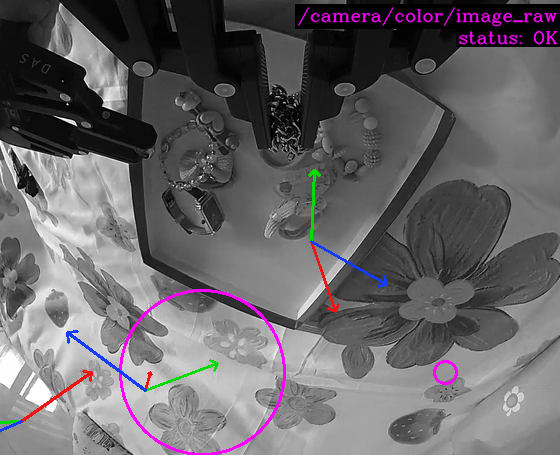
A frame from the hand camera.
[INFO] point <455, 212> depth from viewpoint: 7 in.
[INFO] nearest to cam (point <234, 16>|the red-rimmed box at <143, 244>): Point <234, 16>.
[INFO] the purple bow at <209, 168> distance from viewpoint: 8 in.
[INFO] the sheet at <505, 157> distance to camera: 5 in.
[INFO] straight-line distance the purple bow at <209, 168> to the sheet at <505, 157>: 9 in.
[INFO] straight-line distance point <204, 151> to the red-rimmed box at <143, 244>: 6 in.
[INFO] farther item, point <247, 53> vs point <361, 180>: Point <361, 180>.
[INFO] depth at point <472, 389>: 12 in.
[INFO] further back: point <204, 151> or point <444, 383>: Point <444, 383>.
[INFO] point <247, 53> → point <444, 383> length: 19 in.
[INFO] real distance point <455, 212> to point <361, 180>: 3 in.
